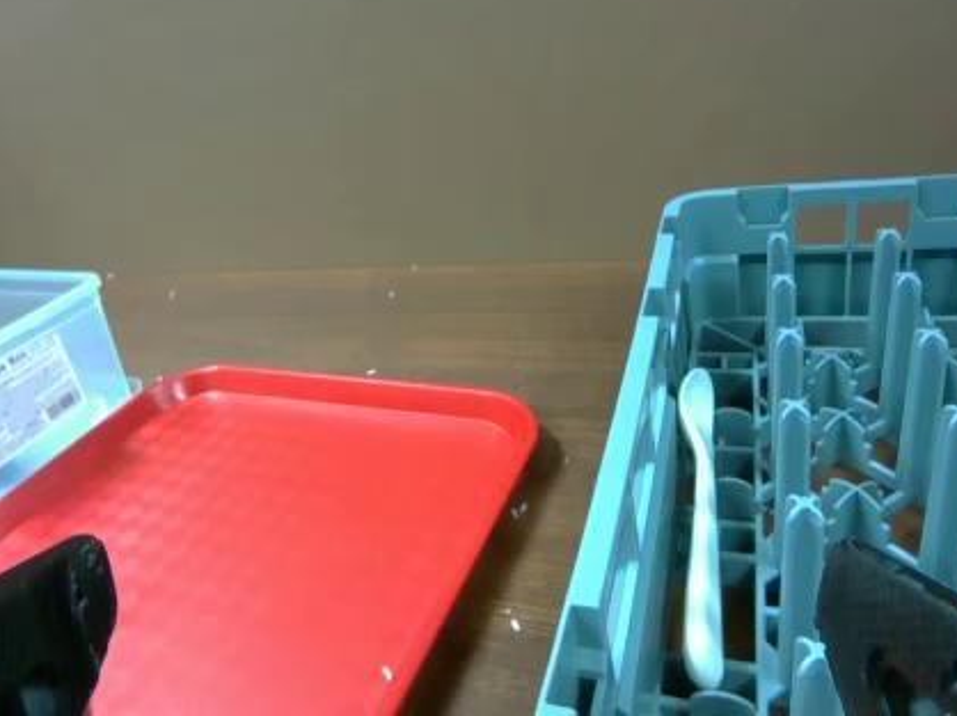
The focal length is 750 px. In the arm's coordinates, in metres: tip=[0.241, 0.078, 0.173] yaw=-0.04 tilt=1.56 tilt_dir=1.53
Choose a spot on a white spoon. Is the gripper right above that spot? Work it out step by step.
White spoon: at (699, 522)
Where the gripper would land: below the image
Gap right in the image ≈ 0.067 m
Gap up in the image ≈ 0.154 m
Image right, in the arm's axes = (cos(yaw), sin(yaw)) = (cos(-0.04), sin(-0.04)) = (0.999, -0.040)
Image up, in the arm's axes = (-sin(yaw), cos(yaw)) = (0.040, 0.999)
Move = gap right × image right + gap up × image up = 0.067 × (0.999, -0.040) + 0.154 × (0.040, 0.999) = (0.073, 0.151) m
New position = tip + move = (0.241, 0.078) + (0.073, 0.151) = (0.314, 0.229) m
Distance to move = √(0.073² + 0.151²) = 0.168 m
Lined up (within 0.02 m)? 0.168 ≥ 0.02, so no
